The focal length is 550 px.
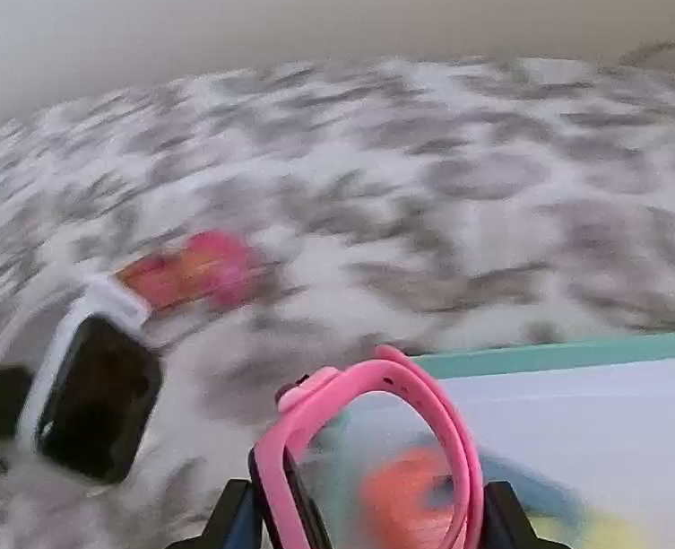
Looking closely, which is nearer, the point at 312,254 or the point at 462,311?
the point at 462,311

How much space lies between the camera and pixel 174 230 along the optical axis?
339 mm

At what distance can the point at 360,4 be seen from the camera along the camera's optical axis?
43.6 cm

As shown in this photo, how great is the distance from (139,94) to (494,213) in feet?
1.289

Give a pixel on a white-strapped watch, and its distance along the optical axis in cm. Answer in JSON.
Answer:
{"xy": [96, 397], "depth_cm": 11.2}

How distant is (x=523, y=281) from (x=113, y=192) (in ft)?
0.993

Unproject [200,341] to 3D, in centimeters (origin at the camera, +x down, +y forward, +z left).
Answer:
(3.3, 27.2, 6.9)

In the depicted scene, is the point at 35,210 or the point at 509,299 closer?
the point at 509,299

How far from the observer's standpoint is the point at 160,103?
18.94 inches

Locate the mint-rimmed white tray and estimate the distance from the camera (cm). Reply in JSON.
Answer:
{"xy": [667, 344], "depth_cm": 18.5}

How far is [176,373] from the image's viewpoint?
0.859ft

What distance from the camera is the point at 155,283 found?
27.6cm

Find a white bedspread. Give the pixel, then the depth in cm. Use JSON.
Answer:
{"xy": [442, 181], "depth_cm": 31.3}

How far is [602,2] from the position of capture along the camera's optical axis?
371 millimetres

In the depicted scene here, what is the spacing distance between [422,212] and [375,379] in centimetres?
18.4

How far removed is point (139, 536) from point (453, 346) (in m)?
0.161

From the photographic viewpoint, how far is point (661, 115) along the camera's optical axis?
1.063ft

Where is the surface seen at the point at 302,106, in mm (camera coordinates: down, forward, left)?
(-129, 410, 27)

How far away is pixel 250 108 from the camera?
427 mm

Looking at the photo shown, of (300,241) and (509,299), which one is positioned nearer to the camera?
(509,299)

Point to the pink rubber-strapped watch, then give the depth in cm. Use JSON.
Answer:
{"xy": [370, 505], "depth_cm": 17.7}
